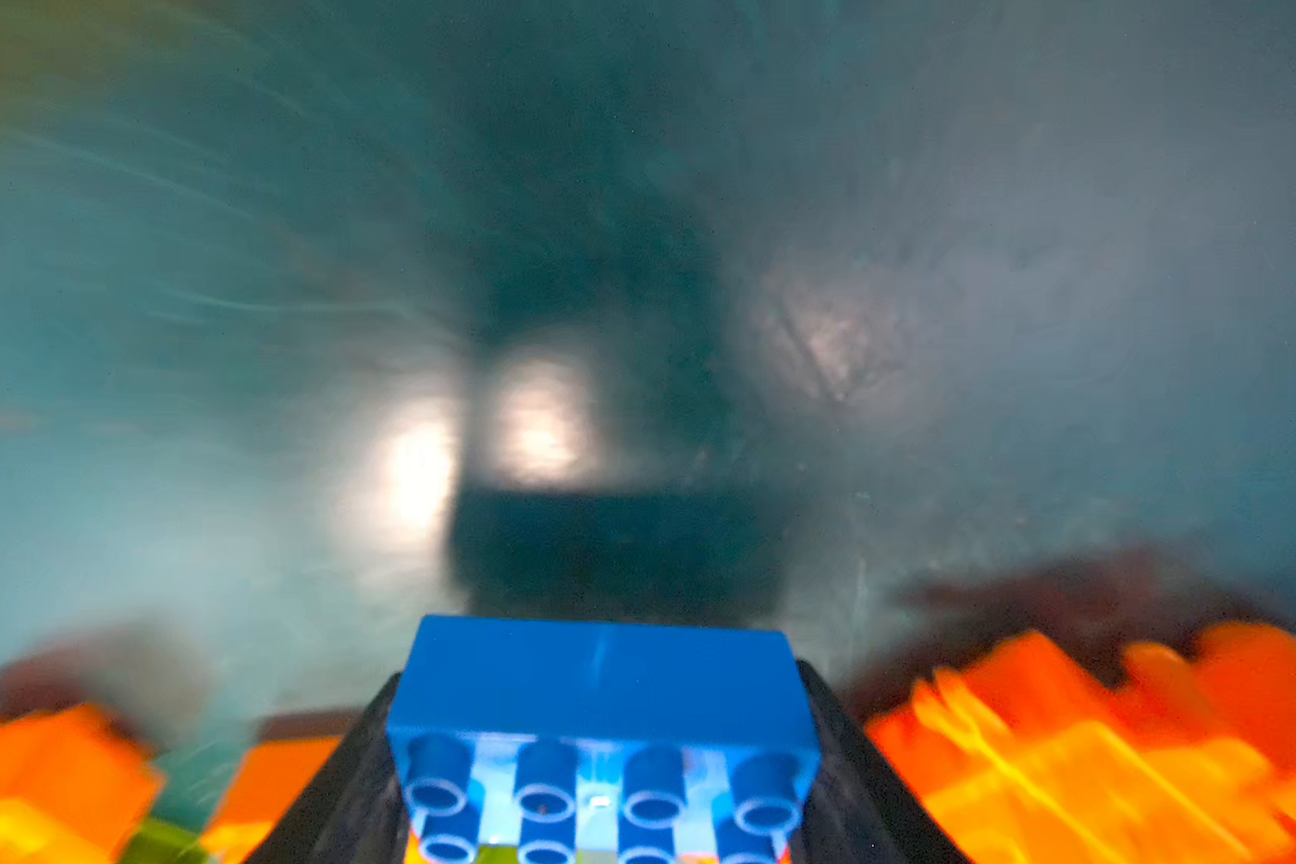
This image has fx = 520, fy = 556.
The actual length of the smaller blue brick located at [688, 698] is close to 5.9 cm.
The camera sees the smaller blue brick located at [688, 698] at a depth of 7.5 cm.
